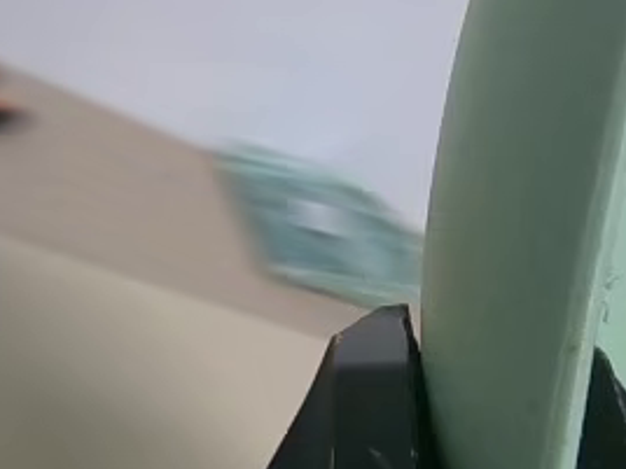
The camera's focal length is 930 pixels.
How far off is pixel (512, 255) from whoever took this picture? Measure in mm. 66 mm
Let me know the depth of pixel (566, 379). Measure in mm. 61 mm
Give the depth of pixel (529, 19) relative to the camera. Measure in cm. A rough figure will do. 7 cm
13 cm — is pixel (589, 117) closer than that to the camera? Yes
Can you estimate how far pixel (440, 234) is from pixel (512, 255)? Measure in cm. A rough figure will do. 1 cm
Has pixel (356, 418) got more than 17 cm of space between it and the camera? No
